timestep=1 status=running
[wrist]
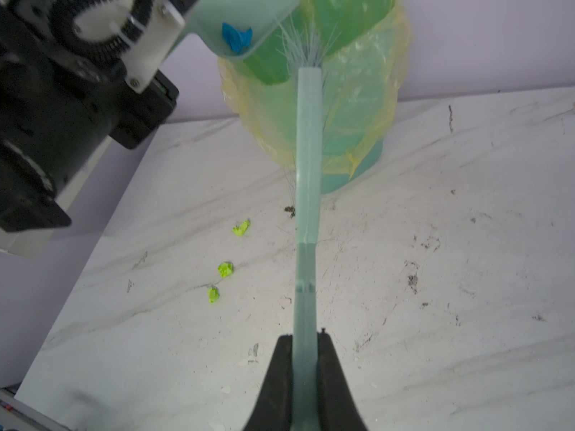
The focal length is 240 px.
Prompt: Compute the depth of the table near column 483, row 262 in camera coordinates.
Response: 0.354 m

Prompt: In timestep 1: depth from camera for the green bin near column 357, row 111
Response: 0.291 m

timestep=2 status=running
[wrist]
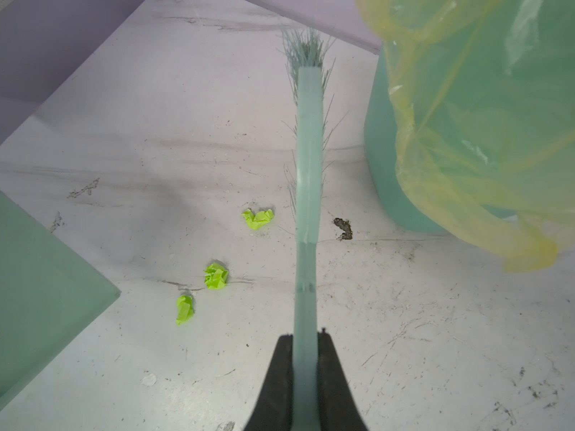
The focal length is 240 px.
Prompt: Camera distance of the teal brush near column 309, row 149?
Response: 0.089 m

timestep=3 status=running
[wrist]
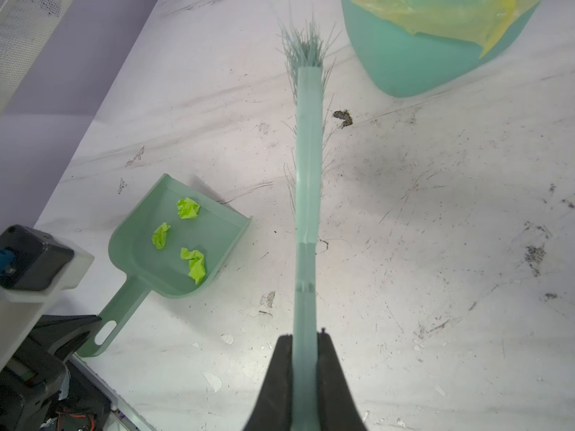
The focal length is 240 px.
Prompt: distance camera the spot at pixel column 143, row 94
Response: 0.496 m

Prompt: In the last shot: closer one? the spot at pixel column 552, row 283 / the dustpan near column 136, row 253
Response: the spot at pixel column 552, row 283

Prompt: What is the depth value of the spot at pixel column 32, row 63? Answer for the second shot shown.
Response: 0.419 m

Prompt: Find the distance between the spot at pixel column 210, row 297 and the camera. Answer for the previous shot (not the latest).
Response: 0.308 m

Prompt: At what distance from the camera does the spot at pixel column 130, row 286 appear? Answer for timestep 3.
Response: 0.289 m

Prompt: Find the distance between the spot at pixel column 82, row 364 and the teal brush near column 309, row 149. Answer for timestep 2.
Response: 0.374 m

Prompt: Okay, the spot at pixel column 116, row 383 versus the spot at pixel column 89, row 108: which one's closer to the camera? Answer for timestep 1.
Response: the spot at pixel column 89, row 108

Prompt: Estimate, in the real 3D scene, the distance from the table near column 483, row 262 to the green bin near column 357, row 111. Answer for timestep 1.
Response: 0.290 m

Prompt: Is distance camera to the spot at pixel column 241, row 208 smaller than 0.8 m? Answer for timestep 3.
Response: yes

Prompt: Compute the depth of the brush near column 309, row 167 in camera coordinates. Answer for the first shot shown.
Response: 0.090 m

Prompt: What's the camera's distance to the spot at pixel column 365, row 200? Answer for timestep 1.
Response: 0.462 m

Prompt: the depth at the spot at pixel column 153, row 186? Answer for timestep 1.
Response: 0.694 m

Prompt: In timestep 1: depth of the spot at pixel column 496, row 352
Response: 0.309 m

